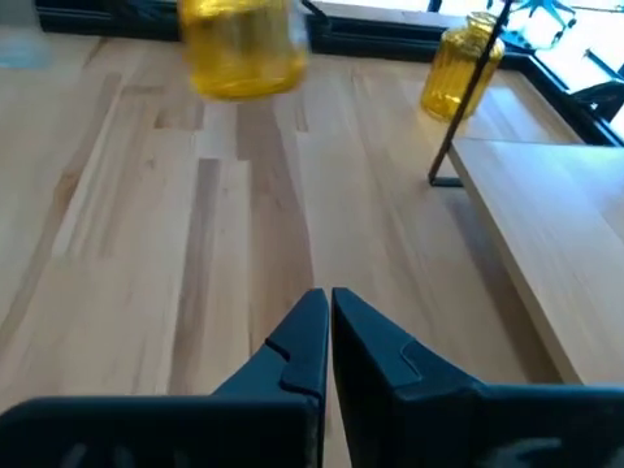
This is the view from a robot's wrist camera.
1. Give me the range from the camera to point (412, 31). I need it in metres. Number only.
0.574
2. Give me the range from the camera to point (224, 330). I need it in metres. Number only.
0.252
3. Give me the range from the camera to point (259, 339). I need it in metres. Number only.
0.252
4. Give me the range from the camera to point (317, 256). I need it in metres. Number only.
0.304
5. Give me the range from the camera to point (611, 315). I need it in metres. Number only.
0.250
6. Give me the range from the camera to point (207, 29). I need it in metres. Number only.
0.212
